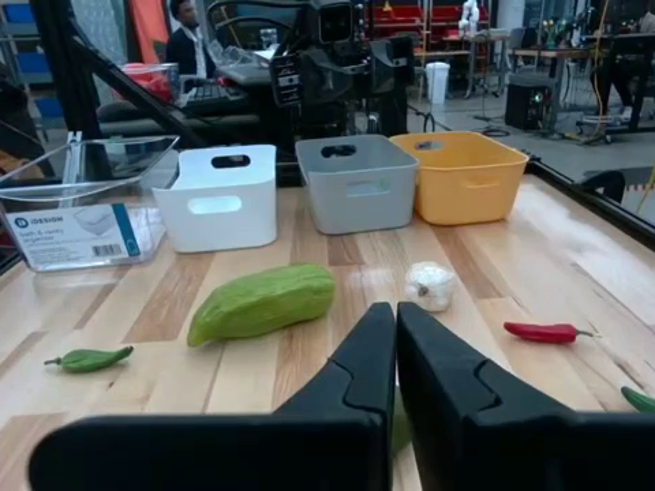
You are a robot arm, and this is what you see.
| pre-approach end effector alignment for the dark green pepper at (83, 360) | 21.7 cm left and 14.2 cm down |
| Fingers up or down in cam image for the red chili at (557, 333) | down |
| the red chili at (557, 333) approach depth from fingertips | 20.2 cm |
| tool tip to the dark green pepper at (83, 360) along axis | 18.6 cm |
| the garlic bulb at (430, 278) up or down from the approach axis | down |
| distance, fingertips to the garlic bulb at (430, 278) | 27.5 cm |
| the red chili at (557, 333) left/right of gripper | right |
